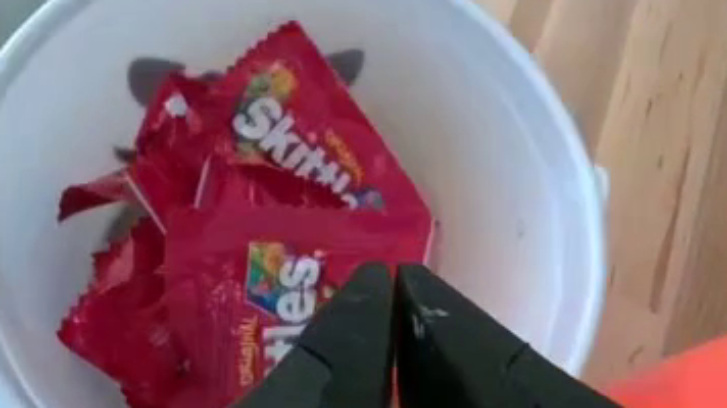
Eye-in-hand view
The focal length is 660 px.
[request] Let me know the depth of pixel (397, 154). Reply in plain English.
[reply] 22.2 cm.
[request] So how far away from us is pixel (295, 319) in this picture? Reply in plain English.
[reply] Somewhere near 17.8 cm.
[request] How far is pixel (268, 339) located from pixel (92, 209)? Reply in plain English.
[reply] Looks like 6.0 cm.
[request] Is pixel (629, 309) farther from the camera than pixel (501, 105), or is it the other way around? Reply in plain English.
[reply] Pixel (629, 309) is the farther one.
[request] So how far away from us is pixel (92, 209) in this picture? Reply in plain English.
[reply] Estimated at 17.9 cm.
